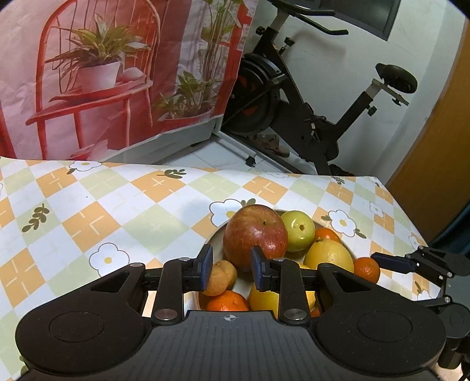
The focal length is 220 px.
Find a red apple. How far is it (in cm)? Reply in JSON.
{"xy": [255, 224], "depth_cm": 19.5}
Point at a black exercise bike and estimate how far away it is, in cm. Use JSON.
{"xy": [257, 107], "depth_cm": 114.2}
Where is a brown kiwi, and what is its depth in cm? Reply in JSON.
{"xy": [229, 269], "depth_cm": 19.1}
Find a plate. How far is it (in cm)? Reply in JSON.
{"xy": [243, 283], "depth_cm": 20.8}
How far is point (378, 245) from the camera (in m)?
0.298
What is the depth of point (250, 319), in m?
0.059
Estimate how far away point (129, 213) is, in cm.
24.1
